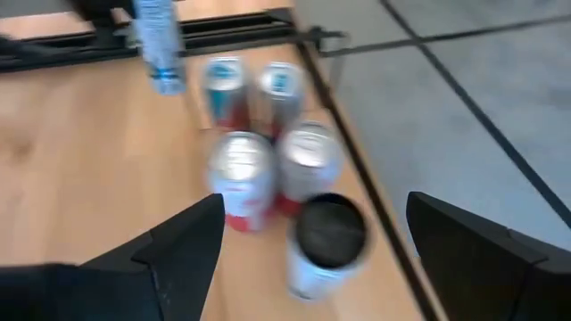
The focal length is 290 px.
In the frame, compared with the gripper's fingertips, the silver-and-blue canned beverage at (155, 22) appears higher.
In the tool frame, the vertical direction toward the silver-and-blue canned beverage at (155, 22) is up.
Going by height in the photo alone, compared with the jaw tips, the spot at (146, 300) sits lower.
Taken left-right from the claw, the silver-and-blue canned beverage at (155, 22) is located 163 mm to the left.
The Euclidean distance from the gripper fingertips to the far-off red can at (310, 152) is 161 mm.
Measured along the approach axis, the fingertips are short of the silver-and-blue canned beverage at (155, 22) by 278 mm.
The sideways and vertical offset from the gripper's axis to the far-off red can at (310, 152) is 12 mm to the right and 32 mm down.
